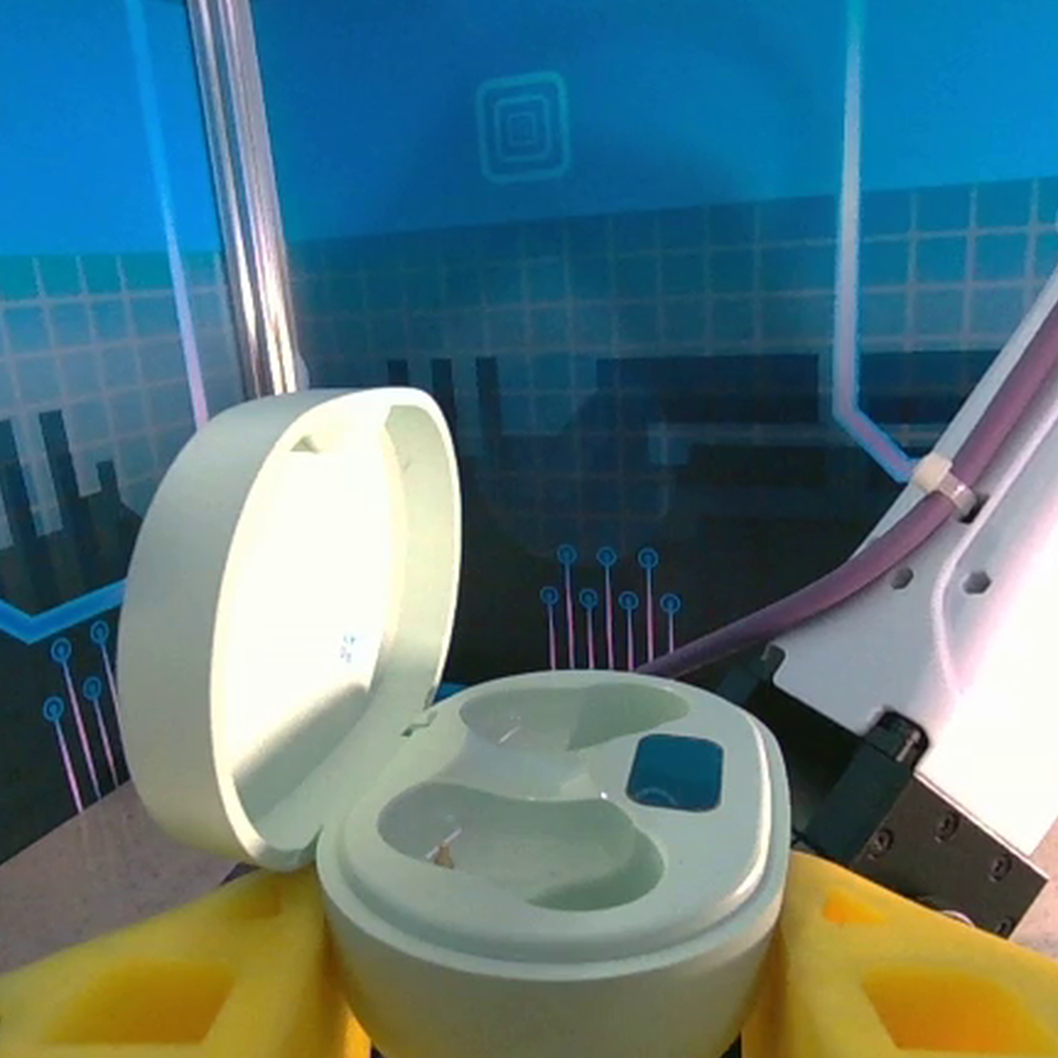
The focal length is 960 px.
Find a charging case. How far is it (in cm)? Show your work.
Pixel: (548, 853)
Edge pixels: (163, 485), (729, 1044)
Span in pixels = sqrt((729 - 163)^2 + (1044 - 485)^2) = 796 px
Physical span: about 6.0 cm
Distance from the camera = focal length * physical span / span in pixels = 960 * 6.0 / 796 = 7.2 cm
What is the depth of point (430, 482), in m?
0.113
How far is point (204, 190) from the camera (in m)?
0.806
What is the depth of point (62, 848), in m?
0.674
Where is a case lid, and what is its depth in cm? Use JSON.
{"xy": [290, 583], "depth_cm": 9.3}
